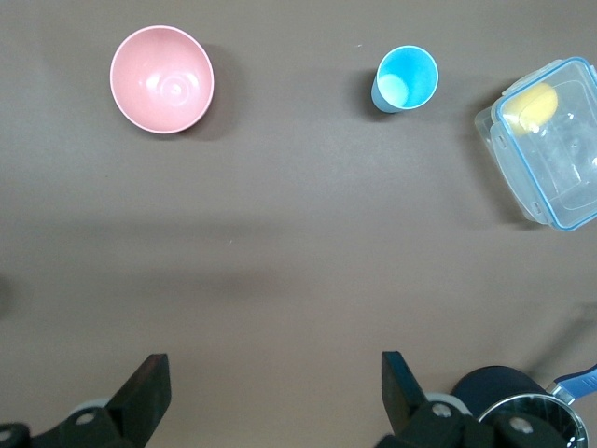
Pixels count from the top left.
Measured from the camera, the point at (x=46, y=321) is 21.8 inches away.
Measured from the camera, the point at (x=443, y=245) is 21.7 inches away.
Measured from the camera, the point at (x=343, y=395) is 22.8 inches away.
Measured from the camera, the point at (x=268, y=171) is 21.0 inches away.
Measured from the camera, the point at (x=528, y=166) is 18.0 inches away.
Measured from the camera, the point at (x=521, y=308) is 22.3 inches away.
